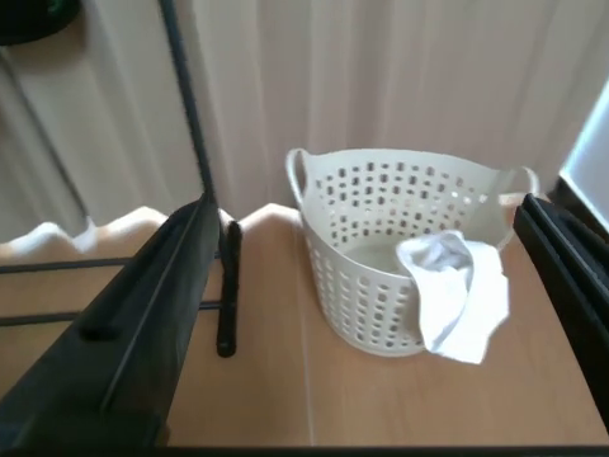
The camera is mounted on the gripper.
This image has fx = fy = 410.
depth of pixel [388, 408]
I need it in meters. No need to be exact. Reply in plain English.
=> Pixel [388, 408] sits about 0.81 m away.
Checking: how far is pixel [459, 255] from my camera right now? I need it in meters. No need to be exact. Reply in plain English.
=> 0.67 m from the camera.
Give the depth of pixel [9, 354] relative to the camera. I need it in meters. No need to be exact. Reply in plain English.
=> Roughly 0.93 m from the viewpoint.
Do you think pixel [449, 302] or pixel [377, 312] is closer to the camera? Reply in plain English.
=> It's pixel [449, 302].
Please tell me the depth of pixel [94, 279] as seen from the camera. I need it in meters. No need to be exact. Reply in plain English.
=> Looks like 1.08 m.
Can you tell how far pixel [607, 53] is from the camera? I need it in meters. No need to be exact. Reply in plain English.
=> 0.94 m from the camera.
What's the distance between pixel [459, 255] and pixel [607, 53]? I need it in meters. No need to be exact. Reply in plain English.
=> ~0.73 m
